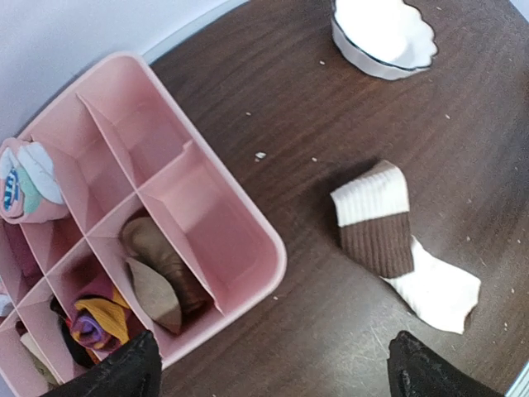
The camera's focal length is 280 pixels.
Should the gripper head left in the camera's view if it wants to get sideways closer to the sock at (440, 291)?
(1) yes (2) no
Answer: 2
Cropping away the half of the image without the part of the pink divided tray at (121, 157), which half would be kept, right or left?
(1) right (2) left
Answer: 2
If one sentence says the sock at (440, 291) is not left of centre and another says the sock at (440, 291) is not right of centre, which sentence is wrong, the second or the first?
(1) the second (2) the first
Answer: 1
